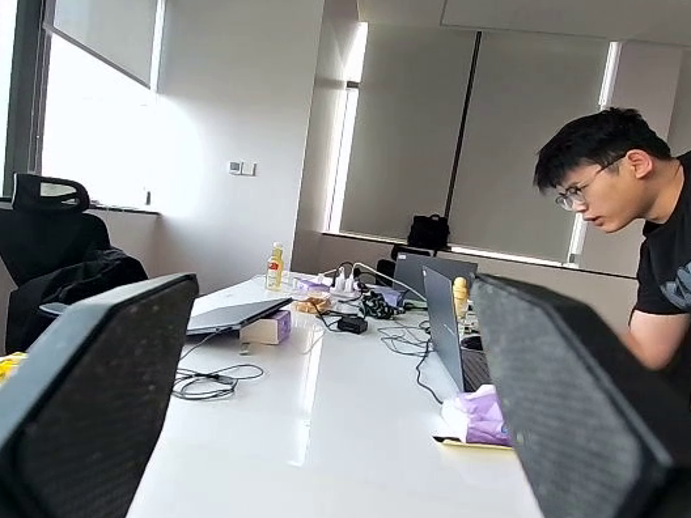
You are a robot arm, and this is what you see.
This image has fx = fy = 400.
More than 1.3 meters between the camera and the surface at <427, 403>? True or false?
false
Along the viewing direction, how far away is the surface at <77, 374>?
0.061 meters
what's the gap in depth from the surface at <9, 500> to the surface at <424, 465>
0.483 meters
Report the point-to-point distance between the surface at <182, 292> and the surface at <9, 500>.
0.050 meters
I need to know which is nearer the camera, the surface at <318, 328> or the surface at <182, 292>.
the surface at <182, 292>
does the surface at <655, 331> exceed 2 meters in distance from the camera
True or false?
false
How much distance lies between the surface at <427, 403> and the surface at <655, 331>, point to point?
0.599 meters
